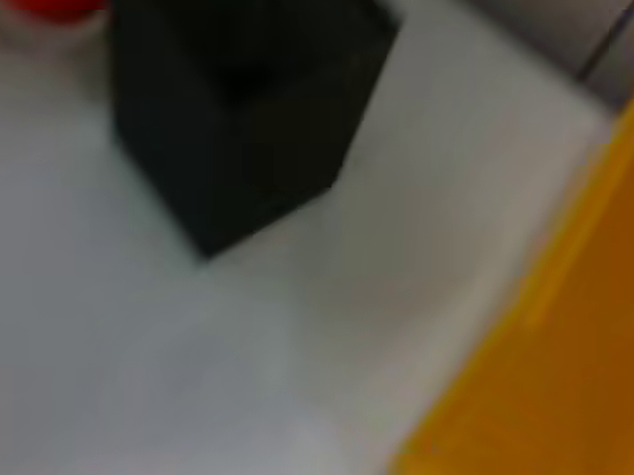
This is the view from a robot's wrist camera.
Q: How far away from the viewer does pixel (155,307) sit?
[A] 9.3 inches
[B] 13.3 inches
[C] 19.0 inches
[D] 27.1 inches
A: B
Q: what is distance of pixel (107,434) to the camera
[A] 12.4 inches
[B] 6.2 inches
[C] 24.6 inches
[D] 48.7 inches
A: A
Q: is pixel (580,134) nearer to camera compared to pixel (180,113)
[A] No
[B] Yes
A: A
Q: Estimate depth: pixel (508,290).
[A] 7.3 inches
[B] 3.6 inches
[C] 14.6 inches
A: C
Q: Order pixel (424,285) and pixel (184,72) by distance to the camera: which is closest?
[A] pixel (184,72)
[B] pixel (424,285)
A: A
